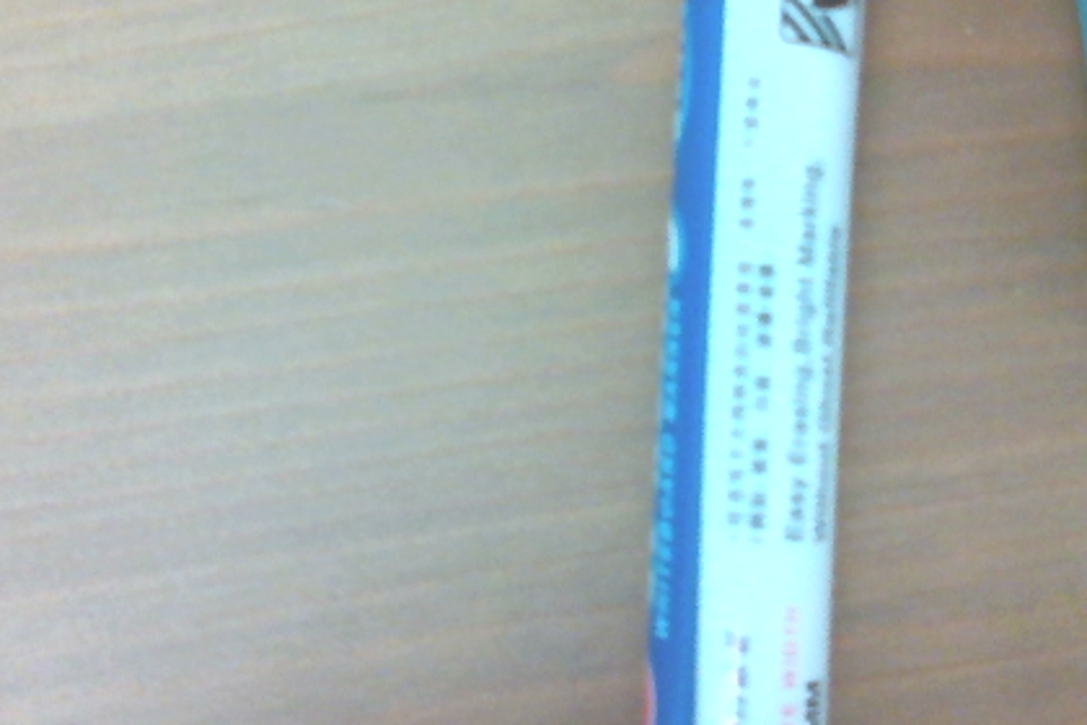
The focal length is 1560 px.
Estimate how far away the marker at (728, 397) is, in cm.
13.3
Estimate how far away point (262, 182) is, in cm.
15.5
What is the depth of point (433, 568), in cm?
15.0
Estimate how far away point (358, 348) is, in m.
0.153
